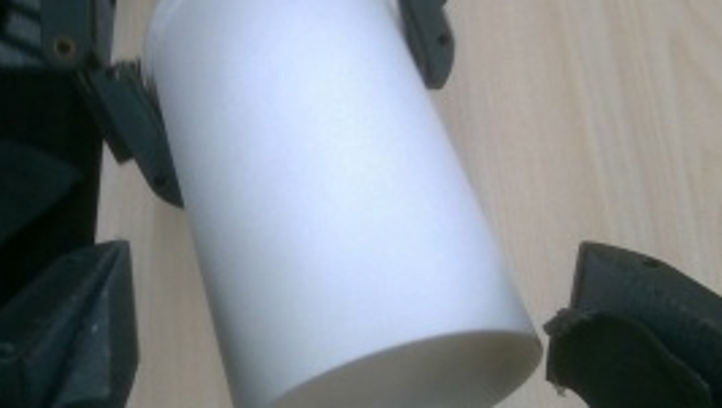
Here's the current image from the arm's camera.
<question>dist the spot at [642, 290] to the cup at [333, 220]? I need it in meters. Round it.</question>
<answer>~0.05 meters</answer>
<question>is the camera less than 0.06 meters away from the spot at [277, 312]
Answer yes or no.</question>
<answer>no</answer>
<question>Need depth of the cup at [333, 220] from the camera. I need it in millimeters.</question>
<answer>~97 millimeters</answer>
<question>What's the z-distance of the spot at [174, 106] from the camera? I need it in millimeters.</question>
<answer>~122 millimeters</answer>
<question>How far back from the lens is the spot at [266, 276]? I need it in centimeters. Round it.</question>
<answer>~10 centimeters</answer>
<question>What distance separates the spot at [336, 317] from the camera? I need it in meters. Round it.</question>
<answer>~0.09 meters</answer>
